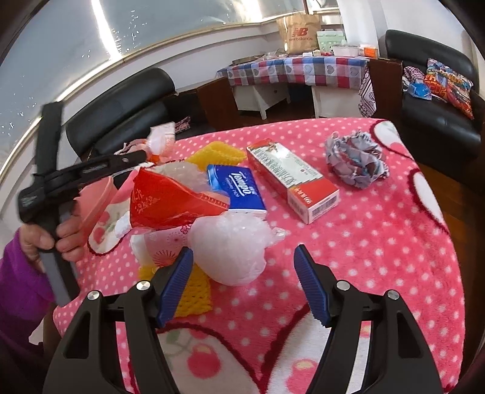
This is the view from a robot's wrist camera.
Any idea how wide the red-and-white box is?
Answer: around 4.7 cm
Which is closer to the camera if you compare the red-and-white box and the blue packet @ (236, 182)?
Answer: the red-and-white box
